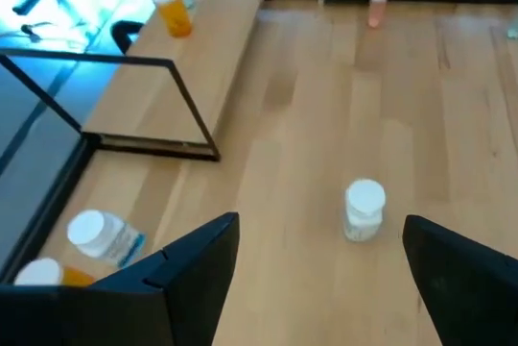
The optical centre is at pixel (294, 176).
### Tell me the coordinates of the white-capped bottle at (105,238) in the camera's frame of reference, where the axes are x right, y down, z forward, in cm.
(-20.4, 6.8, 33.2)

